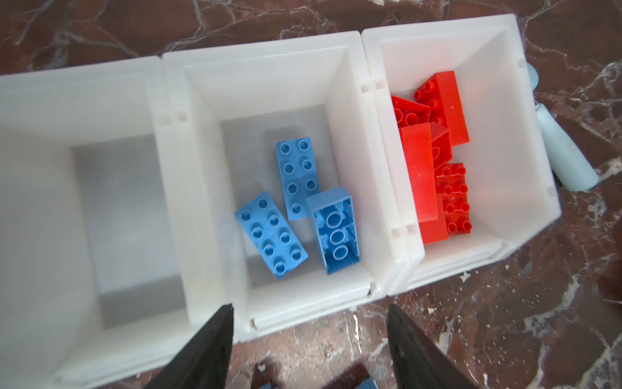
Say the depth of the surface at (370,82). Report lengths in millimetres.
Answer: 139 mm.
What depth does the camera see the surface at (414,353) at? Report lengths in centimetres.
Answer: 6.9 cm.
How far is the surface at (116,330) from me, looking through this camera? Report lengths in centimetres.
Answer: 17.6 cm.
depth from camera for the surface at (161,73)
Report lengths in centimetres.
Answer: 12.2 cm.
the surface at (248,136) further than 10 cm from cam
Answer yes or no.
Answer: Yes.
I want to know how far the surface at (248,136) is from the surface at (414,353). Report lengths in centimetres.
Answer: 18.6 cm.
